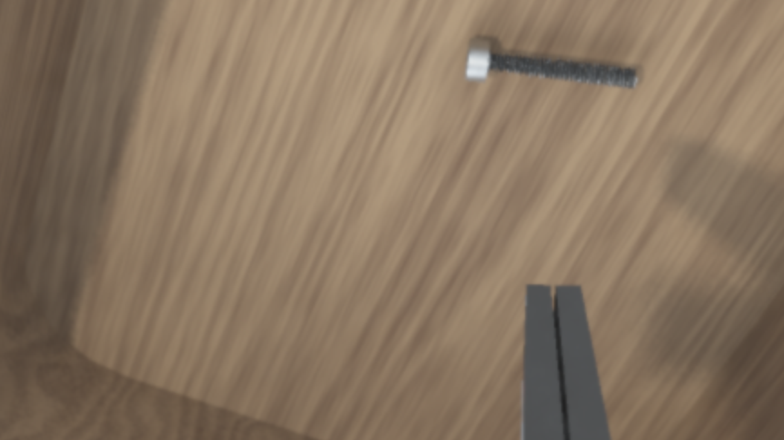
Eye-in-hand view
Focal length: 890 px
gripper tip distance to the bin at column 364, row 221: 124 mm
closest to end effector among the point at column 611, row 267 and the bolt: the bolt
